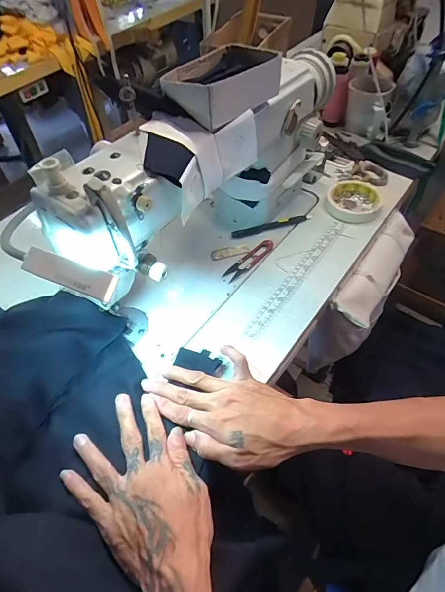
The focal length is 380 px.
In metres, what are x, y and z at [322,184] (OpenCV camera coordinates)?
(0.189, -0.210, 0.718)

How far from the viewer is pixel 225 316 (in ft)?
1.904

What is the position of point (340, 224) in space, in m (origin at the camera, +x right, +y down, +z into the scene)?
(0.198, -0.120, 0.641)

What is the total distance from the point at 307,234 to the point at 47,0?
1265mm

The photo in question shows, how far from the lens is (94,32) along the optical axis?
1.251 meters

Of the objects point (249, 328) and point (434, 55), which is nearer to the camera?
point (249, 328)

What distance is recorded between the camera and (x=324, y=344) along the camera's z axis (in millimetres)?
659

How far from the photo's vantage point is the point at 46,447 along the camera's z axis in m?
0.412

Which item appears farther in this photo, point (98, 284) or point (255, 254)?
point (255, 254)

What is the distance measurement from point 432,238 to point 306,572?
0.900 metres

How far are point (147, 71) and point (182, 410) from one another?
152.7 centimetres

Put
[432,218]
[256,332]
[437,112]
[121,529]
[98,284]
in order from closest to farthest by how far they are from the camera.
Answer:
[98,284] < [121,529] < [256,332] < [437,112] < [432,218]

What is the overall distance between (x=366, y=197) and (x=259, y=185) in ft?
0.751

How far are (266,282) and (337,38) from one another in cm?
74.8

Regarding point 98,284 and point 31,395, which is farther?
point 31,395

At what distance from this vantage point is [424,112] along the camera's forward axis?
75.3cm

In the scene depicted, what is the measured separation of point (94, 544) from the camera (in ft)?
1.148

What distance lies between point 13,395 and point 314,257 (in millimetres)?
451

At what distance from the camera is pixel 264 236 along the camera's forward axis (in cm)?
61.8

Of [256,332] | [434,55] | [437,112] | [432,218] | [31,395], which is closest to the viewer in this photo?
[31,395]

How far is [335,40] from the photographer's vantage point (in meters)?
0.941

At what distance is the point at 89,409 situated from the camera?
43.5cm

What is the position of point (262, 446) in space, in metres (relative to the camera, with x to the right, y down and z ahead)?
(0.040, 0.150, 0.378)
